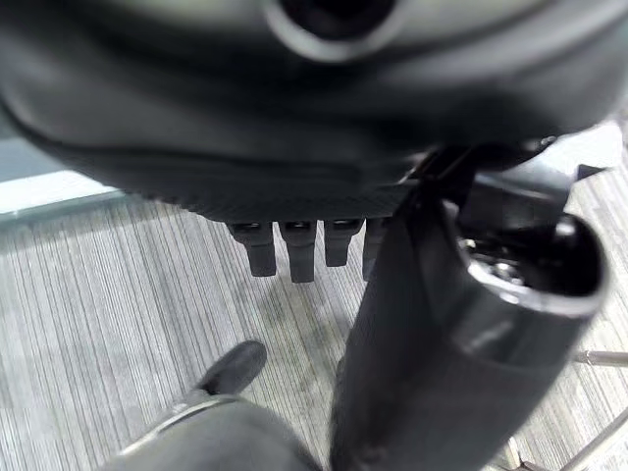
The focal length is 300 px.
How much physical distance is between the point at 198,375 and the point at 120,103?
596 mm

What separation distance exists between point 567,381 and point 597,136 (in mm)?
1020

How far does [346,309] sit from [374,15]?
2.044 ft

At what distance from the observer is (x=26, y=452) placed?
467 mm

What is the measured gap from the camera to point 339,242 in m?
0.13

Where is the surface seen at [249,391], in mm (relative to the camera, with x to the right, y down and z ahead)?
(-148, 273, 566)

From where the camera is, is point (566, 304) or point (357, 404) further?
point (357, 404)

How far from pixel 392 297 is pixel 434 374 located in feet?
0.06

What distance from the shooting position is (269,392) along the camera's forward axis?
0.57m

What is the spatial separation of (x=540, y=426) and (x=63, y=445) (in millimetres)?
1001

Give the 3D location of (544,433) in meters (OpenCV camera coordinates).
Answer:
(0.536, 0.459, 0.728)

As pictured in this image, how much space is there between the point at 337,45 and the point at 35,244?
0.67 meters

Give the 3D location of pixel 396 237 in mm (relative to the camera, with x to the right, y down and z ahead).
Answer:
(16, -2, 67)

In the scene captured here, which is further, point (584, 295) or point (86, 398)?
point (86, 398)

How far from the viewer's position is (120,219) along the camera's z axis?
540 millimetres

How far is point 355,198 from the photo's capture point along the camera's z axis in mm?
77

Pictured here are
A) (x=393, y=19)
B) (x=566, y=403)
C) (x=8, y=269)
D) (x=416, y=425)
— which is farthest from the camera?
(x=566, y=403)

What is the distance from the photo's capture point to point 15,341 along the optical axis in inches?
18.79

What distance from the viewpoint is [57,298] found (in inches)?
19.45

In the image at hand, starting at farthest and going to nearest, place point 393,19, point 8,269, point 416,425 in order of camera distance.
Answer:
point 8,269
point 416,425
point 393,19

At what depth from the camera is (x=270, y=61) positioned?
45 mm

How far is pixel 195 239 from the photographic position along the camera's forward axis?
57.0cm

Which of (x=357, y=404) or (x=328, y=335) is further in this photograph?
(x=328, y=335)
